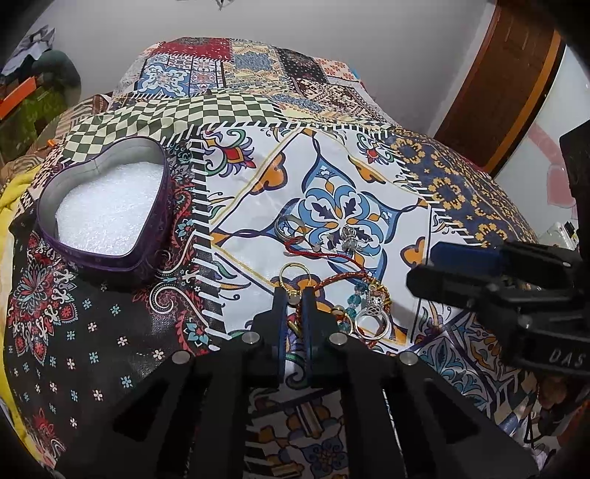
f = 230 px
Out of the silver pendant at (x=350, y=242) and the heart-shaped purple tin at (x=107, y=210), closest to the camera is the heart-shaped purple tin.
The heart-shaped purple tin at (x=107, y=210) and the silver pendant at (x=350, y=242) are 162 millimetres apart.
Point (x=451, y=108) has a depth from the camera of 1454 millimetres.
